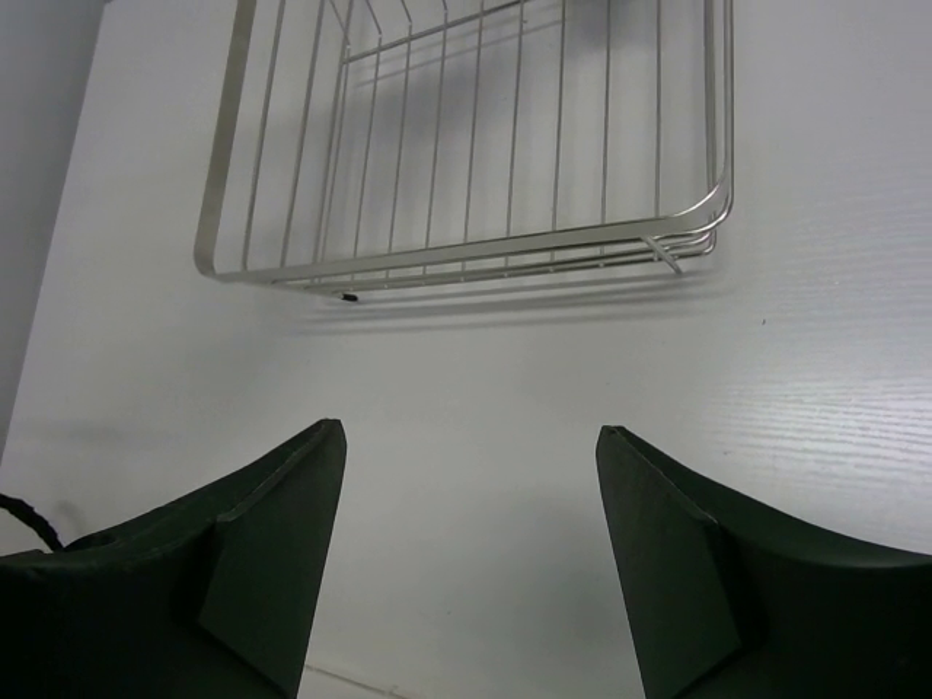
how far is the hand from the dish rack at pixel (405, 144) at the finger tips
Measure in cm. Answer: 34.7 cm
